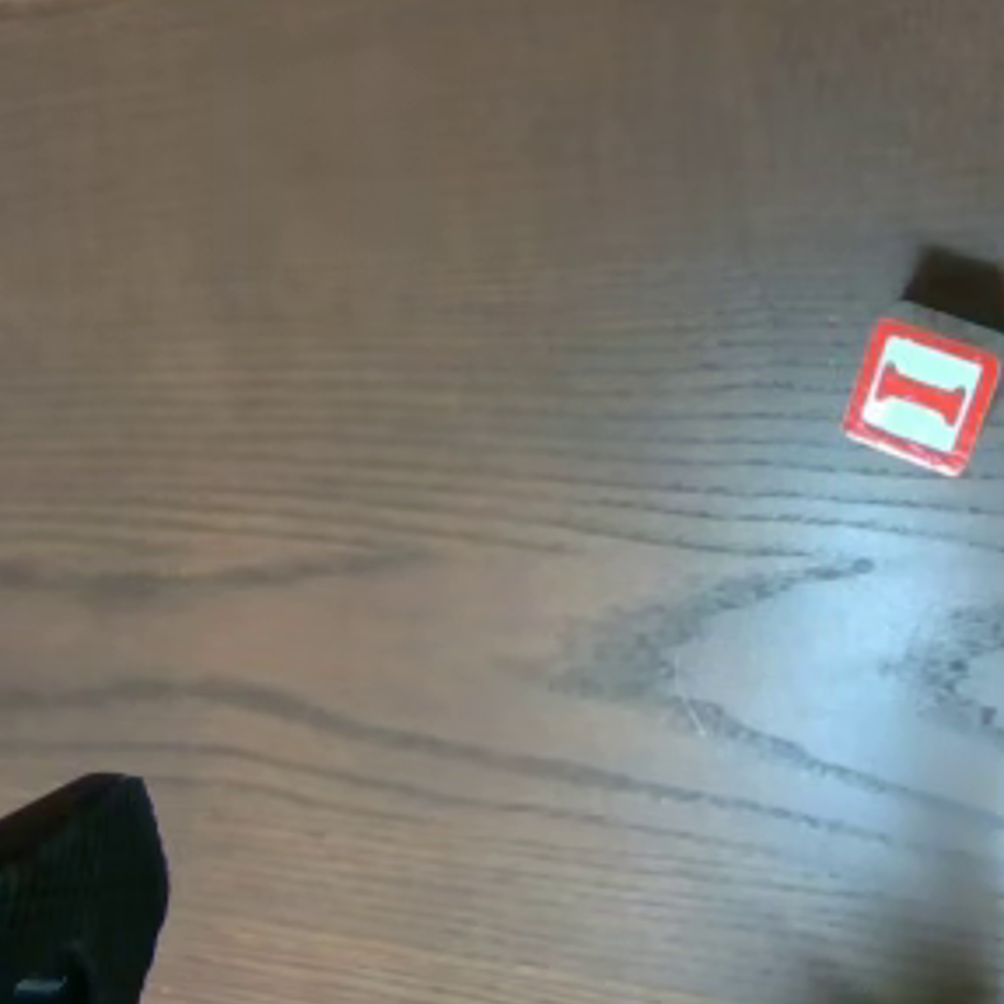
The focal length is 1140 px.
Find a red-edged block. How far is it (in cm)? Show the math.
Location: (928, 379)
Edges: (860, 364), (988, 410)
Span in pixels = sqrt((988 - 860)**2 + (410 - 364)**2) = 136 px
Actual span ~ 3.1 cm
Depth = focal length * actual span / span in pixels = 1140 * 3.1 / 136 = 26.0 cm
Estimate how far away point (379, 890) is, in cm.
39.8
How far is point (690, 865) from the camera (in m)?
0.349
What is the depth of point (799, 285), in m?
0.294
